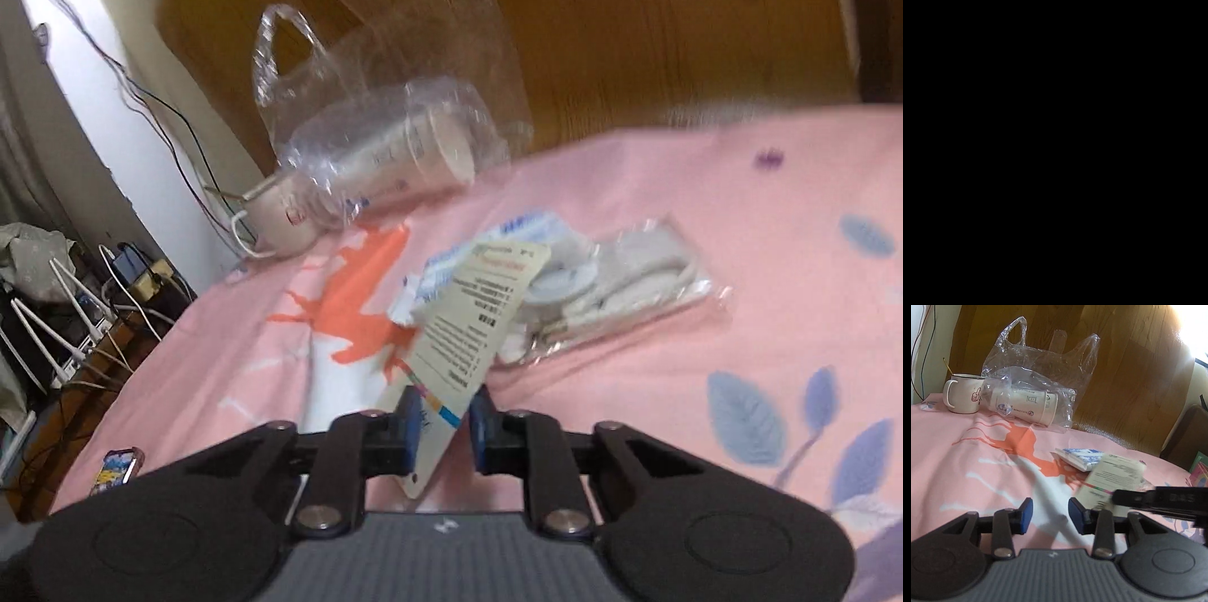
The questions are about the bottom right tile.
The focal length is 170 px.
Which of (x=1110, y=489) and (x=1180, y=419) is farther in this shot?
(x=1180, y=419)

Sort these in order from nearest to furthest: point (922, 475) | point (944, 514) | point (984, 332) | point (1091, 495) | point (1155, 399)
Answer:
point (944, 514)
point (922, 475)
point (1091, 495)
point (984, 332)
point (1155, 399)

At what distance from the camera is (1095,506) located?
0.187m

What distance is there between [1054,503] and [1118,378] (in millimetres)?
404

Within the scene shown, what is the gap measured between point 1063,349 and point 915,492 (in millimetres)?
433

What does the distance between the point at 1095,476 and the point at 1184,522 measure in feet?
0.644

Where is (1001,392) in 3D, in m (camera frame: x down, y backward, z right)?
(-0.130, -0.325, -0.119)

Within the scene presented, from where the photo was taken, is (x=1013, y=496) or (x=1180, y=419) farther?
(x=1180, y=419)

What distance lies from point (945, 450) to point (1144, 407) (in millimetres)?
516

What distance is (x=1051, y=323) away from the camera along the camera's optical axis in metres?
0.350

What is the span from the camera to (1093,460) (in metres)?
0.253

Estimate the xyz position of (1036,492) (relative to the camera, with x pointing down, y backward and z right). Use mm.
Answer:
(43, -183, -26)

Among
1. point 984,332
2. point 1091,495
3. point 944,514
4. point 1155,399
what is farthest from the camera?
point 1155,399

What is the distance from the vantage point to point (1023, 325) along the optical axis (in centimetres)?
34.8

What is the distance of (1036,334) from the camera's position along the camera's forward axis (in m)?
0.362

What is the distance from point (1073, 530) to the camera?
5.92 inches

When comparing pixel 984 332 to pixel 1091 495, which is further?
pixel 984 332

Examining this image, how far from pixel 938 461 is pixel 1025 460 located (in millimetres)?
115

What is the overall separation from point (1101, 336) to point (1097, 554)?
482 mm

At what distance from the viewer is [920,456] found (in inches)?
6.25

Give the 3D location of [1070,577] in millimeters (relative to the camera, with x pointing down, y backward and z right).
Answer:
(41, -45, 4)

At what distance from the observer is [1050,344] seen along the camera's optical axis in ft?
1.213

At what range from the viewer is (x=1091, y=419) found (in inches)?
19.20
